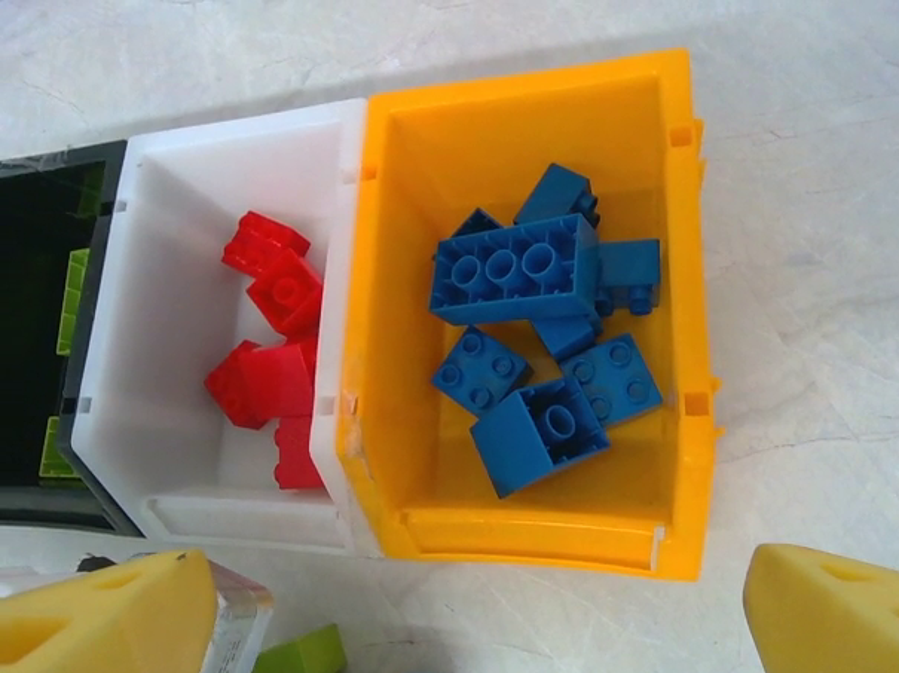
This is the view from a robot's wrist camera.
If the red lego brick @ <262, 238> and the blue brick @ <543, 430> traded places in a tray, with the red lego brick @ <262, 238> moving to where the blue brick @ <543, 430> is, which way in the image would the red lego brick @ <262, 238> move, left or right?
Right
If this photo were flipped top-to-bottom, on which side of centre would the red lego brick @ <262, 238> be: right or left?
Left
